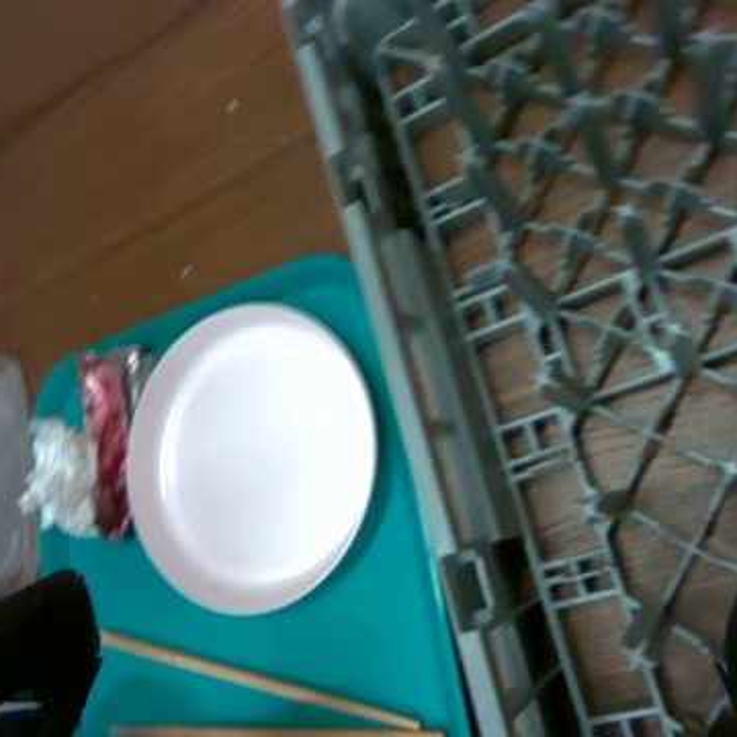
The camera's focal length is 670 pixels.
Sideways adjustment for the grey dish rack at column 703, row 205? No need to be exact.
141 mm to the right.
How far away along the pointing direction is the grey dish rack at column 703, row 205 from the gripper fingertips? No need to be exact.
253 mm.
